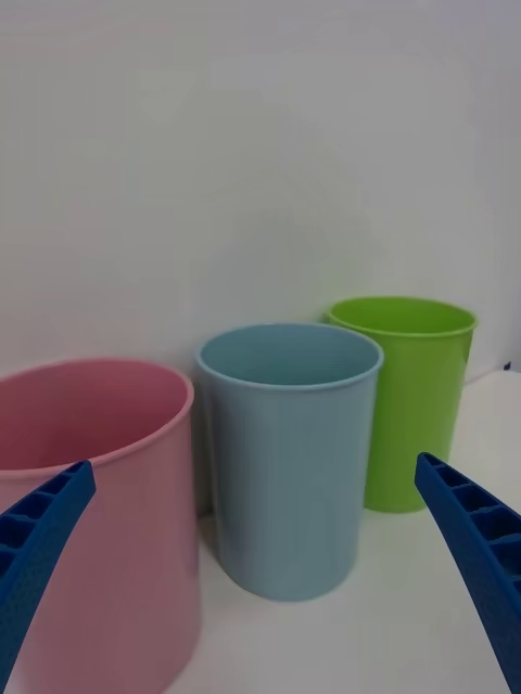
distance from camera to the light blue bin at (287, 455): 336 millimetres
depth to the pink bin at (98, 510): 245 millimetres
straight-line distance the lime green bin at (407, 396) to the light blue bin at (287, 455): 174 millimetres
larger camera distance the spot at (291, 184) or the spot at (462, 411): The spot at (462, 411)
depth of the lime green bin at (407, 396): 443 millimetres
spatial distance the pink bin at (98, 510) to the spot at (462, 411): 626 millimetres
